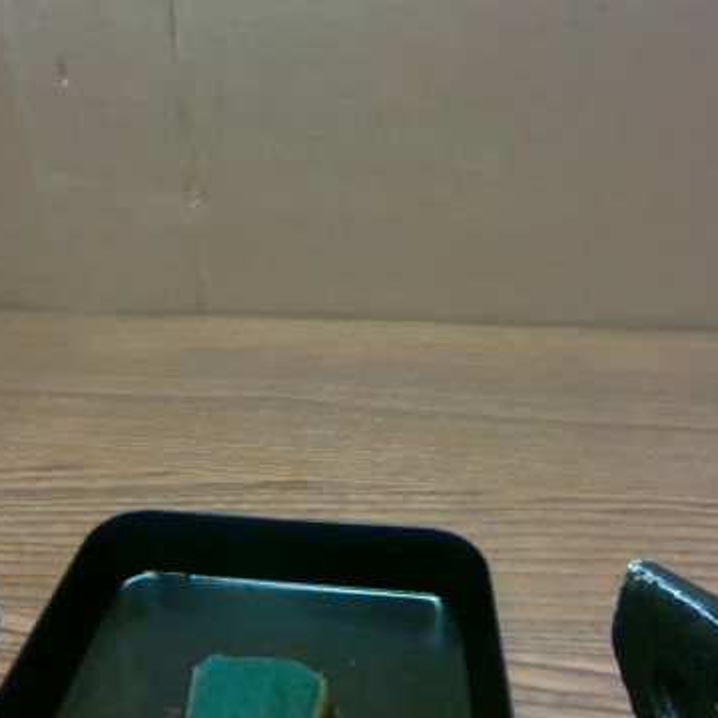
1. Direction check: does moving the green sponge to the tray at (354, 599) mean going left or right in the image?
Right
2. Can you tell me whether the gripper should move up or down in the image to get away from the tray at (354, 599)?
Up
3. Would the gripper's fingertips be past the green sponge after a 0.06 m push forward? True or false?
False
